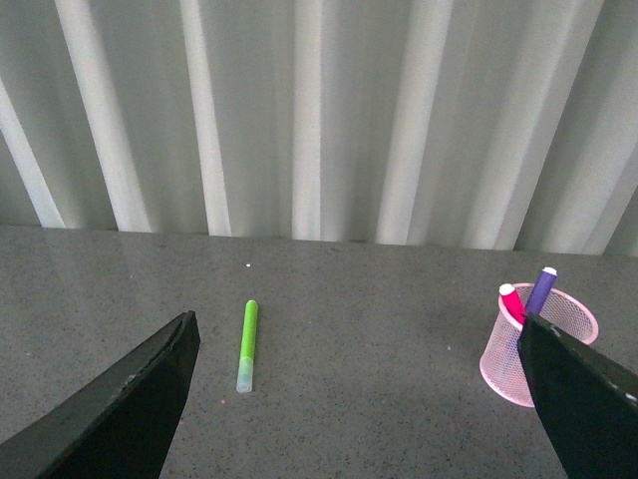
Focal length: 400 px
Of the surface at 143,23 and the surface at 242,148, the surface at 143,23 is higher.
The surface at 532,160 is 0.16 meters above the work surface.
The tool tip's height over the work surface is 0.27 meters.
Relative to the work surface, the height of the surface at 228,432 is 0.00 meters.
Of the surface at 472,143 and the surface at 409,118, the surface at 409,118 is higher.
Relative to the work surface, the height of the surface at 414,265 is 0.00 meters.
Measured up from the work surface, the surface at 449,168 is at 0.13 meters.
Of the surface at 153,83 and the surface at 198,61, the surface at 153,83 is lower.
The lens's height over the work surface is 0.34 meters.
